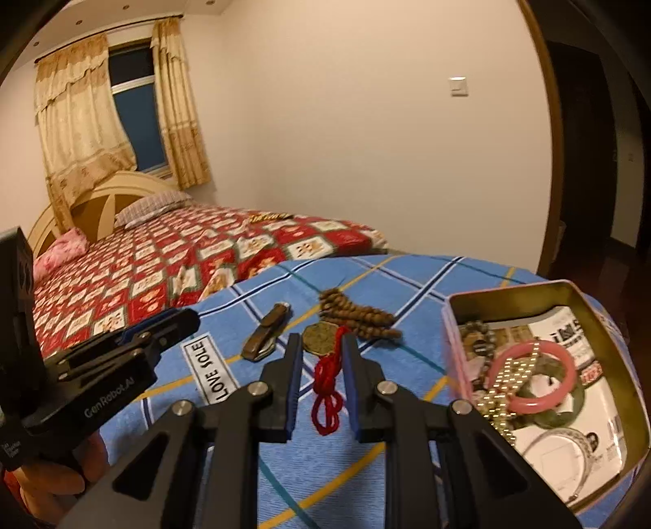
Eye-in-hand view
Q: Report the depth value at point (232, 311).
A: 29.2 centimetres
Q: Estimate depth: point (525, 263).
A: 92.3 centimetres
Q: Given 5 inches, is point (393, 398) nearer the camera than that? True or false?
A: true
